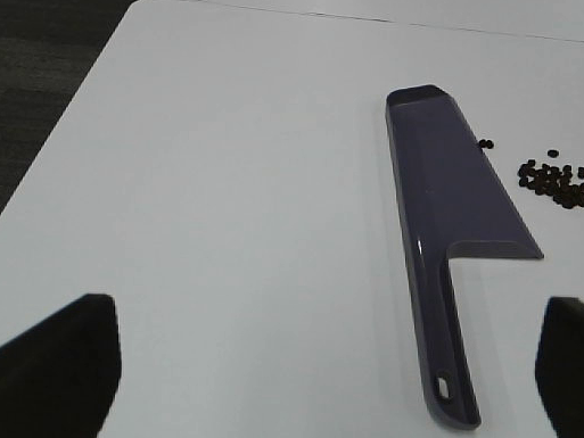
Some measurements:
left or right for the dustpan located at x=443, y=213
right
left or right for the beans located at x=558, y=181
right
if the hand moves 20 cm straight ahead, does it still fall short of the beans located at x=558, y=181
yes
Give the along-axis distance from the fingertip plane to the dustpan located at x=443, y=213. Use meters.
0.313 m
